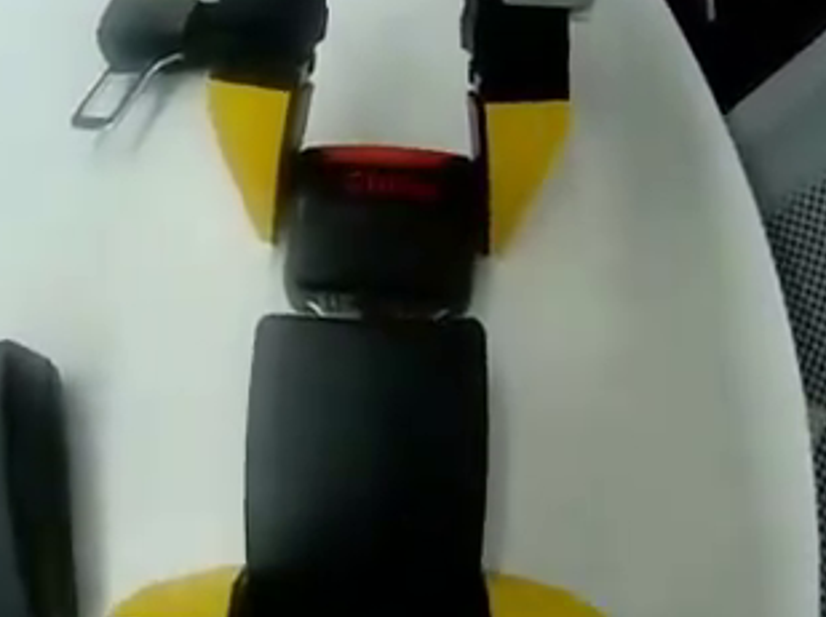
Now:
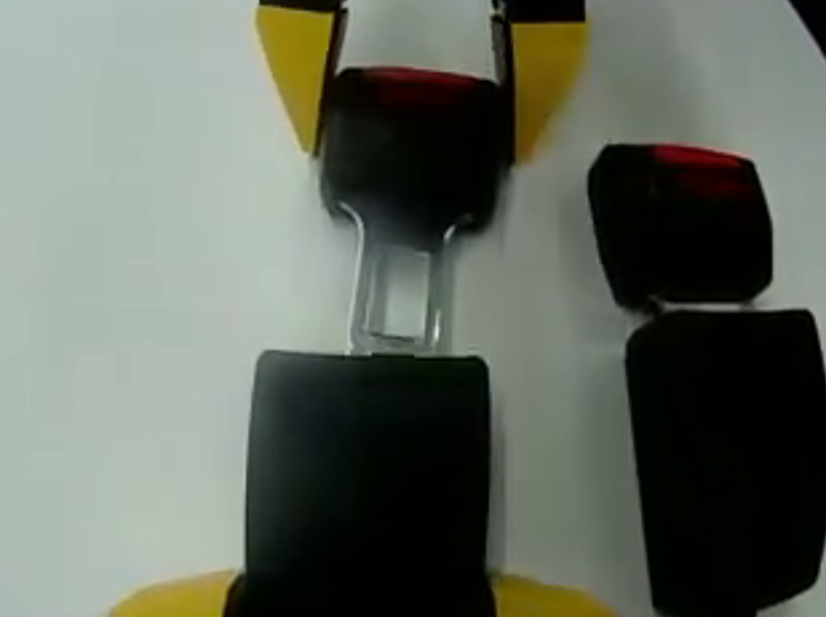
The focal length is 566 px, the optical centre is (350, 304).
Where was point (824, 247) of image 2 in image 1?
[611, 252]
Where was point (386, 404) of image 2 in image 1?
out of view
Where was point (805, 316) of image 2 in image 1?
[464, 326]
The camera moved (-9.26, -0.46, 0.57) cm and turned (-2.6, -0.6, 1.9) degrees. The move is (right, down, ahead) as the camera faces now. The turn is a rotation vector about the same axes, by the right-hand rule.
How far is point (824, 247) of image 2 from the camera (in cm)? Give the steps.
Match in image 1: (611, 252)
Lens distortion: too large to triangulate
Depth ≈ 15.3 cm
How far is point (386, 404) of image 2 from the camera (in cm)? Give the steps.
Match in image 1: out of view, so can't triangulate
Depth ≈ 10.6 cm
